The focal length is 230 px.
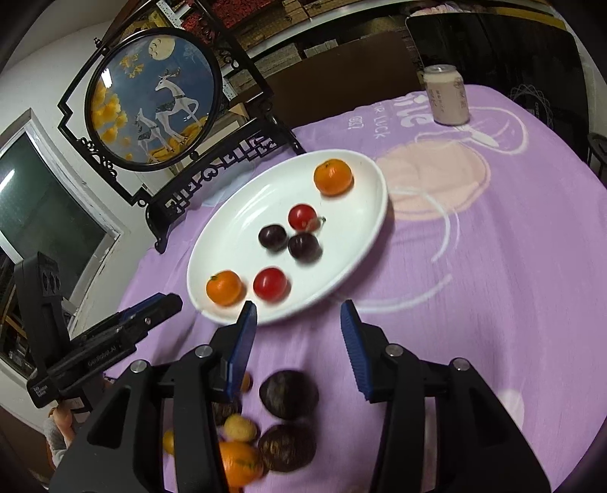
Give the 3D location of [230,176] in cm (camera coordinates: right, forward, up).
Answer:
(-15.9, 49.3, 15.9)

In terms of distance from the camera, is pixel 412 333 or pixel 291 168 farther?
pixel 291 168

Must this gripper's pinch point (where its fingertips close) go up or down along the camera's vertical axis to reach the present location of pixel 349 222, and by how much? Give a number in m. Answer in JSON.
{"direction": "up", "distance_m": 0.062}

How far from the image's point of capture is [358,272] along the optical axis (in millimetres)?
201

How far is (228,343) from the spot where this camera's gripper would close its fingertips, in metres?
0.05

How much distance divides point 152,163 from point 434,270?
0.52 m

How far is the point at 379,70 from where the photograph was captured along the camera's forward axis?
732mm

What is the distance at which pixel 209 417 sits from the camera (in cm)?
5.0

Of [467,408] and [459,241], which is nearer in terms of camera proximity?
[467,408]

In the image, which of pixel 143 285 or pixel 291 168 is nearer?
pixel 291 168

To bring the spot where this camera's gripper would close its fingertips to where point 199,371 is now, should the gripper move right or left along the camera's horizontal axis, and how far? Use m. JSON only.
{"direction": "left", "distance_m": 0.035}

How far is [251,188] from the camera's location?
35.2cm

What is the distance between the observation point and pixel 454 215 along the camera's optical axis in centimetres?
18.1

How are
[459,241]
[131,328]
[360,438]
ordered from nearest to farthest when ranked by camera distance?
[360,438] → [131,328] → [459,241]

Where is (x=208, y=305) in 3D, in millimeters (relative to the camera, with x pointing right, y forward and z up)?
(-97, 227, -60)

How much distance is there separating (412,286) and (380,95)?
38.71 inches

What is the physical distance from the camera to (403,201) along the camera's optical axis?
0.22 meters

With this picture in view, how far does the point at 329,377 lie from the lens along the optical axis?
0.15m

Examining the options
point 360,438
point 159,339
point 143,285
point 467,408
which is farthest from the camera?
point 143,285

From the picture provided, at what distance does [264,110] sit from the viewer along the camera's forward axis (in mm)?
397

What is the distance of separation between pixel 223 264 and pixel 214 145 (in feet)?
0.90

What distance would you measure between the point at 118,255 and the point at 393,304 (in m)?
1.44

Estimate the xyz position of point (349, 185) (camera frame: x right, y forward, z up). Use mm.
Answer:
(56, 262, 73)

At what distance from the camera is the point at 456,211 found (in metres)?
0.18

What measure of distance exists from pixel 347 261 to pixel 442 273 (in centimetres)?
8.3

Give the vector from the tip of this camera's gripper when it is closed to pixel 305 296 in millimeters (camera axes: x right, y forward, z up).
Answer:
(3, 69, -5)

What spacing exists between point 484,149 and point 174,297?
0.38m
